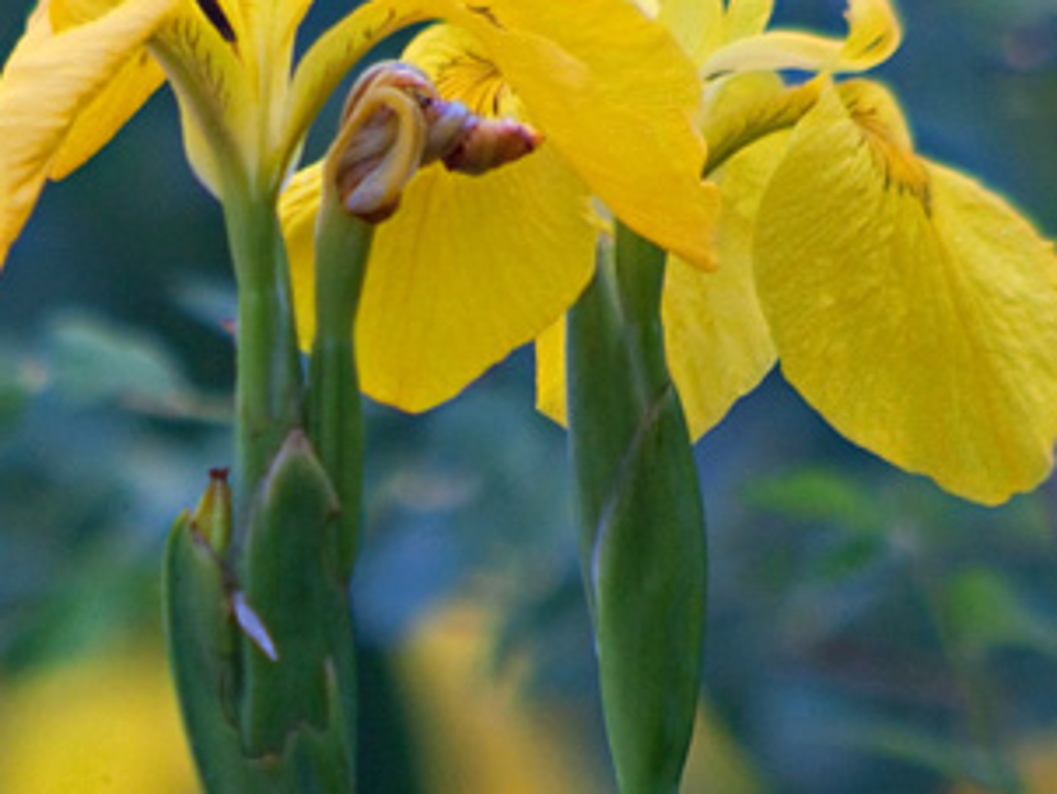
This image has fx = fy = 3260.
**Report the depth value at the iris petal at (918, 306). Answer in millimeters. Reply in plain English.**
Its depth is about 369 mm.

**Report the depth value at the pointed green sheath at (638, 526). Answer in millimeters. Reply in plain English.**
Its depth is about 359 mm.

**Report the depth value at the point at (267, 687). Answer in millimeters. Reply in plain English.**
Its depth is about 340 mm.

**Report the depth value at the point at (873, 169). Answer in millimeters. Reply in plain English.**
Its depth is about 370 mm.

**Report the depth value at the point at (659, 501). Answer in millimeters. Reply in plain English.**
Its depth is about 358 mm.

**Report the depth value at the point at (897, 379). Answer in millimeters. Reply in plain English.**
Its depth is about 366 mm.

